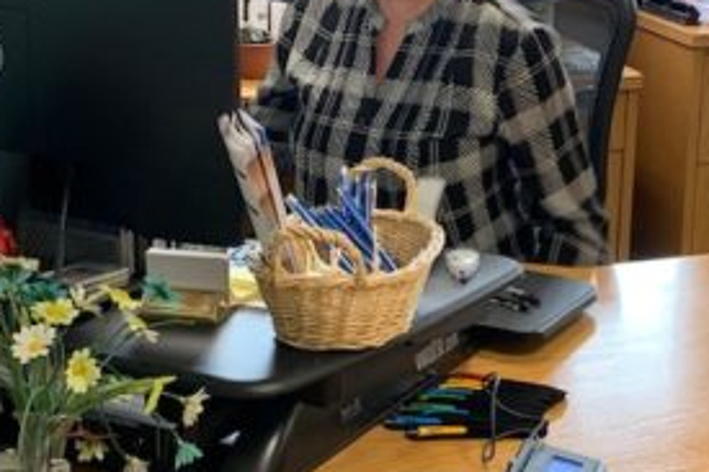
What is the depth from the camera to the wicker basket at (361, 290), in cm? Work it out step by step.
Opposite edges: (364, 160), (364, 350)
Physical size parallel to the image plane ≈ 16.9 cm
Size in pixels = 350 - 160 = 190 px
Focal length ≈ 1540 px
Depth = focal length · physical size / size in pixels = 1540 · 16.9 / 190 = 137.0 cm
